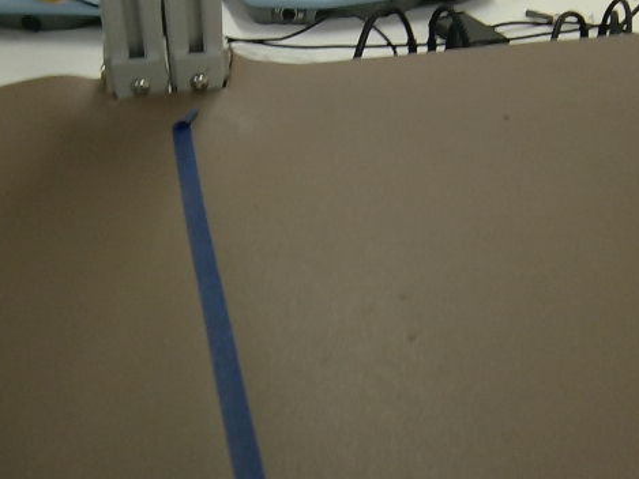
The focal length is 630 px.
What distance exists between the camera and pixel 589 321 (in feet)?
0.87

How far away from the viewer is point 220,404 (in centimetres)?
22.5

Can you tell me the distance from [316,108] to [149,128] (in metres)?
0.10

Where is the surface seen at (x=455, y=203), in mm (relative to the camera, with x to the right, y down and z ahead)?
(67, -18, 315)

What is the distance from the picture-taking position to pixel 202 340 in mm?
245

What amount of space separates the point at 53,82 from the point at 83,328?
0.18 m

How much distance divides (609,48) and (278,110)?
0.24 metres

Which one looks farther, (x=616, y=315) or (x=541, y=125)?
(x=541, y=125)

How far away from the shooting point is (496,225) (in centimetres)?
30.5

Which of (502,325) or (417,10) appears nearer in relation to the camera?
(502,325)

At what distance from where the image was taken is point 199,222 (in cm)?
29.3

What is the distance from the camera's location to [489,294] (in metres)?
0.27

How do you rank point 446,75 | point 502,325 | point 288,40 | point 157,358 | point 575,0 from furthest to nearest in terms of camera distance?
point 575,0 → point 288,40 → point 446,75 → point 502,325 → point 157,358

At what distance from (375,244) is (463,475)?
0.11m

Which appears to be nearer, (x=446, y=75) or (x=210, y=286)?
(x=210, y=286)

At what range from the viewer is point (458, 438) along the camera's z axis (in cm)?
22.3

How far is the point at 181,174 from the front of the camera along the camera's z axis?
31.6 cm

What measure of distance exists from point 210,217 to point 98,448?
0.12 m

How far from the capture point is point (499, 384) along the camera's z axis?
240 mm

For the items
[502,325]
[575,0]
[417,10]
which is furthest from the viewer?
[575,0]

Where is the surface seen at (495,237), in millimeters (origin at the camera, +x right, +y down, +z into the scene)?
(82, -1, 299)

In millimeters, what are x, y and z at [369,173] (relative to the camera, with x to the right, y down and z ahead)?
(26, -34, 328)

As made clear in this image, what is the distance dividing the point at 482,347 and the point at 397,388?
42mm
